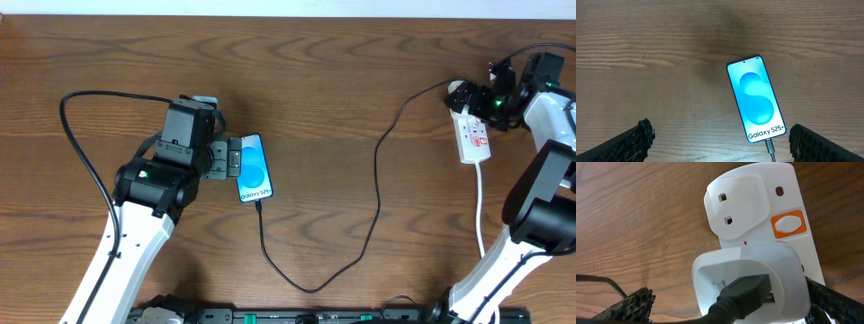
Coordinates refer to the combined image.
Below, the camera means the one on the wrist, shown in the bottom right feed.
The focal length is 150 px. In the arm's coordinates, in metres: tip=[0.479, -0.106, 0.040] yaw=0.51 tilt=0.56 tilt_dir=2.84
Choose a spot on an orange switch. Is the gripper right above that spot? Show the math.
Orange switch: at (788, 225)
Where the gripper would land: (718, 295)
Offset right in the picture ~ 0.041 m
Offset up in the picture ~ 0.047 m
Picture right, in the arm's axes = (cos(yaw), sin(yaw)) = (cos(0.51), sin(0.51)) = (0.873, 0.488)
Picture up, in the arm's axes = (-sin(yaw), cos(yaw)) = (-0.488, 0.873)
Move = offset right * picture right + offset up * picture up = 0.041 * (0.873, 0.488) + 0.047 * (-0.488, 0.873) = (0.013, 0.061) m
Target = tip + move = (0.479, -0.106) + (0.013, 0.061) = (0.492, -0.045) m
Distance to move = sqrt(0.013**2 + 0.061**2) = 0.062 m
Lined up (within 0.02 m)? 0.062 >= 0.02, so no
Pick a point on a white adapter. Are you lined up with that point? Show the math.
White adapter: at (765, 263)
Where the gripper would land: (718, 295)
Offset right in the picture ~ 0.030 m
Offset up in the picture ~ 0.025 m
Picture right, in the arm's axes = (cos(yaw), sin(yaw)) = (cos(0.51), sin(0.51)) = (0.873, 0.488)
Picture up, in the arm's axes = (-sin(yaw), cos(yaw)) = (-0.488, 0.873)
Move = offset right * picture right + offset up * picture up = 0.030 * (0.873, 0.488) + 0.025 * (-0.488, 0.873) = (0.014, 0.036) m
Target = tip + move = (0.479, -0.106) + (0.014, 0.036) = (0.493, -0.070) m
Distance to move = sqrt(0.014**2 + 0.036**2) = 0.039 m
Lined up (within 0.02 m)? 0.039 >= 0.02, so no
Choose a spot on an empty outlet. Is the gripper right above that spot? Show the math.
Empty outlet: at (738, 202)
Where the gripper would land: (718, 295)
Offset right in the picture ~ 0.007 m
Offset up in the picture ~ 0.064 m
Picture right, in the arm's axes = (cos(yaw), sin(yaw)) = (cos(0.51), sin(0.51)) = (0.873, 0.488)
Picture up, in the arm's axes = (-sin(yaw), cos(yaw)) = (-0.488, 0.873)
Move = offset right * picture right + offset up * picture up = 0.007 * (0.873, 0.488) + 0.064 * (-0.488, 0.873) = (-0.025, 0.059) m
Target = tip + move = (0.479, -0.106) + (-0.025, 0.059) = (0.454, -0.047) m
Distance to move = sqrt((-0.025)**2 + 0.059**2) = 0.064 m
Lined up (within 0.02 m)? 0.064 >= 0.02, so no
